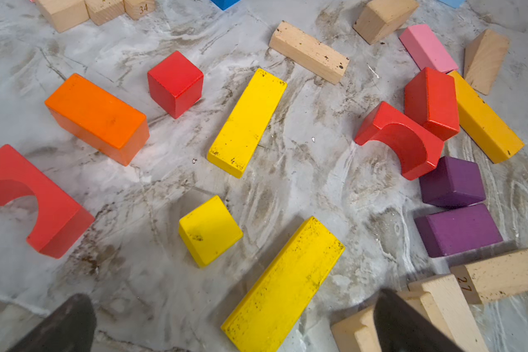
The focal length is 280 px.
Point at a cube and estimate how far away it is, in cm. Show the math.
Position in the image: (452, 182)
Edge pixels: (447, 156), (455, 207)
Apparent size = √((455 - 447)² + (207 - 156)²) = 52 px
True size ≈ 3.9 cm
Depth = focal length · true size / apparent size = 280 · 3.9 / 52 = 21.0 cm
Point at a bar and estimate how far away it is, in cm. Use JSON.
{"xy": [458, 230], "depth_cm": 20.9}
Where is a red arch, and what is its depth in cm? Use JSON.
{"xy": [397, 142], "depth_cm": 23.7}
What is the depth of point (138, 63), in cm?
23.6
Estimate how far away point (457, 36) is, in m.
0.334
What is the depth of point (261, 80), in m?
0.231
